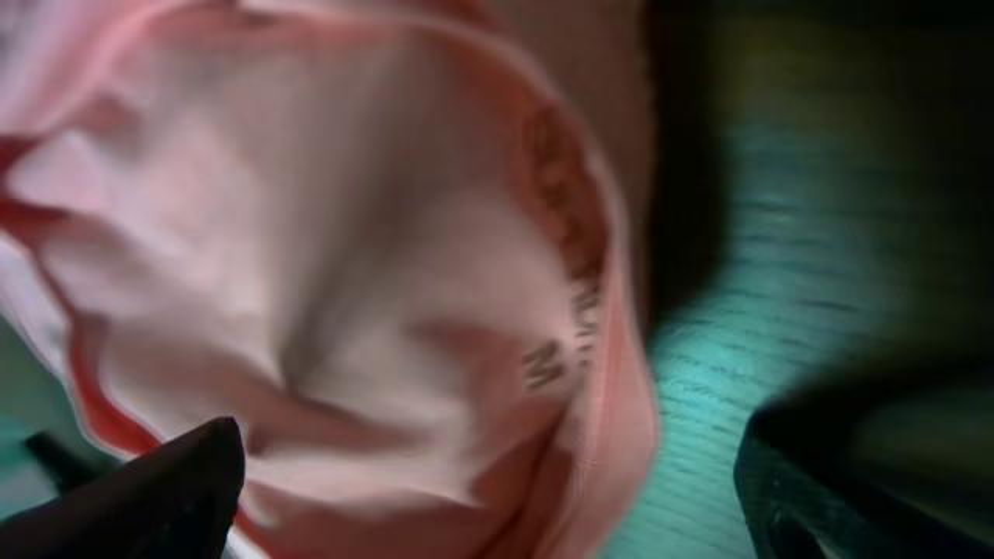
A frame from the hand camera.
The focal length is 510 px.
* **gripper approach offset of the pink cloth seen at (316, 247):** 1.0 cm
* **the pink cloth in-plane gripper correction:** left: 3.0 cm, then up: 3.9 cm
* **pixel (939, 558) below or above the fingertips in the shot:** below
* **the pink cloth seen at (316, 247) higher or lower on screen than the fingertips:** higher
